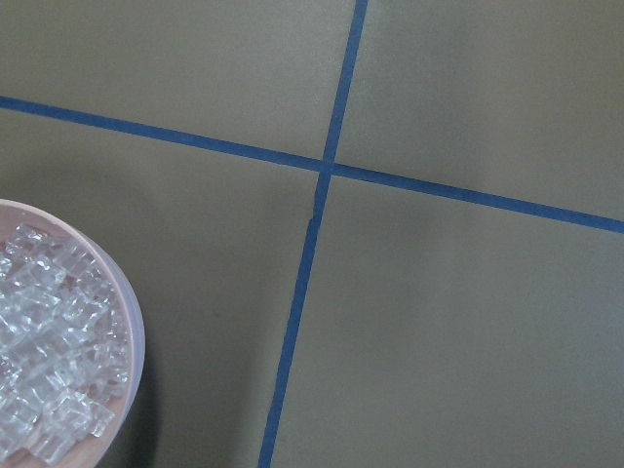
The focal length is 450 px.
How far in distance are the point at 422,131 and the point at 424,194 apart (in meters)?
0.054

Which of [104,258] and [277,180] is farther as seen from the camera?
[277,180]

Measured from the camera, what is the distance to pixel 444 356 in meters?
0.372

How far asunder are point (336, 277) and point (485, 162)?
0.159m

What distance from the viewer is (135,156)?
1.258 feet

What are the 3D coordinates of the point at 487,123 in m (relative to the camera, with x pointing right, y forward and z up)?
(0.148, 0.385, 0.093)

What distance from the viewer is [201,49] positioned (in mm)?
390

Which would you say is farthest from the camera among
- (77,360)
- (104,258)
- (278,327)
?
(278,327)

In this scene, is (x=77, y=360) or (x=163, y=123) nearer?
(x=77, y=360)

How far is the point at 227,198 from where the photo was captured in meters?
0.381

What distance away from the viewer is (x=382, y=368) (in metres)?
0.371

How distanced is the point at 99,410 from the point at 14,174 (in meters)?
0.214

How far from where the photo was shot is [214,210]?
380 millimetres

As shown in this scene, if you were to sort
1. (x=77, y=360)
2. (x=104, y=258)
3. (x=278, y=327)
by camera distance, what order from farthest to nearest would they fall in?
(x=278, y=327) > (x=77, y=360) > (x=104, y=258)

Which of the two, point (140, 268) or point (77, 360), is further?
point (140, 268)

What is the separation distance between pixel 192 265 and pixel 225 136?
0.372 ft

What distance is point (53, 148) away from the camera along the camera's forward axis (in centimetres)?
38.4

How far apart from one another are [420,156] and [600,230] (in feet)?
0.534

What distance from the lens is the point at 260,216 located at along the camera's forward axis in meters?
0.380

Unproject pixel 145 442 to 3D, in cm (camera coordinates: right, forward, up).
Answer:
(-13.6, 36.7, -17.1)

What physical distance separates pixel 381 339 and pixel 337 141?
0.558 feet

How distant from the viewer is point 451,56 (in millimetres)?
389

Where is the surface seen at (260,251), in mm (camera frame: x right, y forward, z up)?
(-44, 378, -16)
